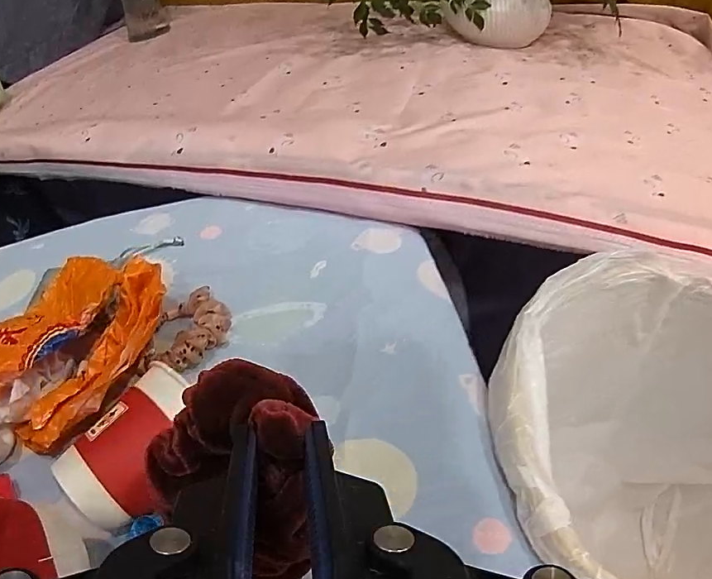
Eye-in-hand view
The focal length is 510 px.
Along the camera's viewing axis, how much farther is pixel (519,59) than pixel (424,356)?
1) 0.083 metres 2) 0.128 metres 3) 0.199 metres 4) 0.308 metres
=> 4
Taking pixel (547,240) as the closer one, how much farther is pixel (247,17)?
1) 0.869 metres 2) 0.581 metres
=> 2
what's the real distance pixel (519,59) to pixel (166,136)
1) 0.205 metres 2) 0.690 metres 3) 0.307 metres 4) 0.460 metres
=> 4
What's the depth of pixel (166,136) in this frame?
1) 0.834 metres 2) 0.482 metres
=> 2
